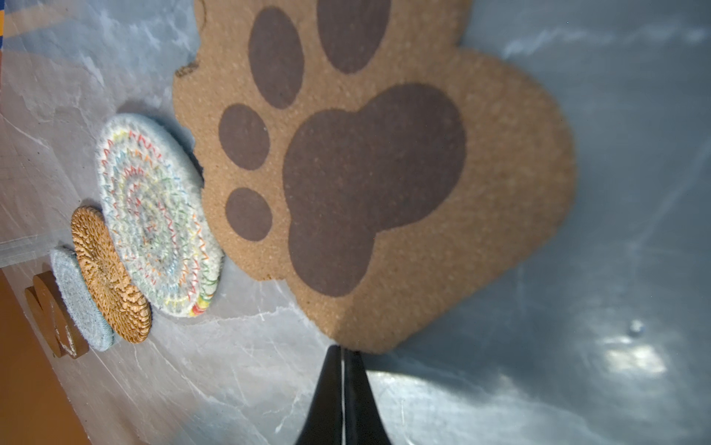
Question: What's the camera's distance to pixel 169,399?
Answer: 21.6 centimetres

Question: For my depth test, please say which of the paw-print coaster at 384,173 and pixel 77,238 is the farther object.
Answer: Pixel 77,238

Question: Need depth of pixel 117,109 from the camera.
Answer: 13.6 centimetres

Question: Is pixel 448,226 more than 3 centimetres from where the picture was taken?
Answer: Yes

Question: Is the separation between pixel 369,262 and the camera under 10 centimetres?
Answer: Yes

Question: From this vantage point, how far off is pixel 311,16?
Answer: 6.4 centimetres

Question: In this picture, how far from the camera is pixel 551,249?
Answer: 5.8 centimetres

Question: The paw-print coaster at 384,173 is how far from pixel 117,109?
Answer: 15.8 centimetres

